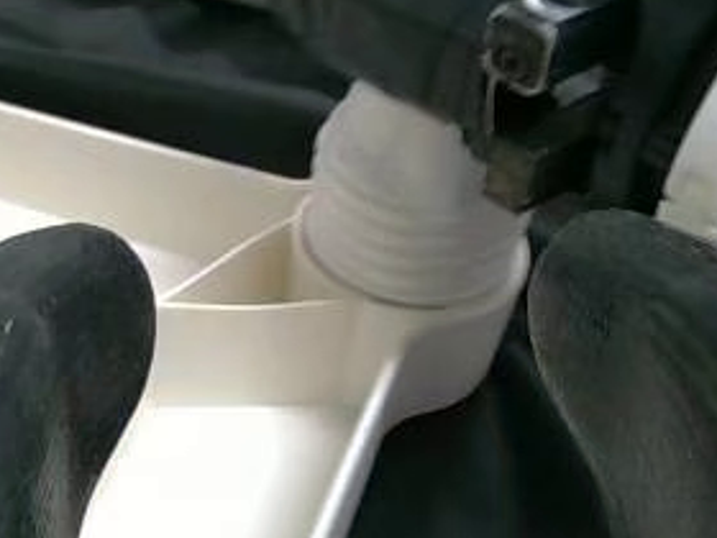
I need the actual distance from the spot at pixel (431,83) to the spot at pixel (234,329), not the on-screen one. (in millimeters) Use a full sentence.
The spot at pixel (431,83) and the spot at pixel (234,329) are 72 mm apart.
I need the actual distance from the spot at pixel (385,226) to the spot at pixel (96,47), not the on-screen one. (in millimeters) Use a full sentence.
The spot at pixel (385,226) and the spot at pixel (96,47) are 142 mm apart.
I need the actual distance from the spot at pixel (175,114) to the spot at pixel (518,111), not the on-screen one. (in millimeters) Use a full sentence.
The spot at pixel (175,114) and the spot at pixel (518,111) are 164 mm apart.
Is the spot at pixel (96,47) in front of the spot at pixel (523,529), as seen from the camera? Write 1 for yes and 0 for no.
0
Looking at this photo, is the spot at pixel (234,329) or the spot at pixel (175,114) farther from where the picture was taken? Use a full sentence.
Of the spot at pixel (234,329) and the spot at pixel (175,114), the one farther from the camera is the spot at pixel (175,114).
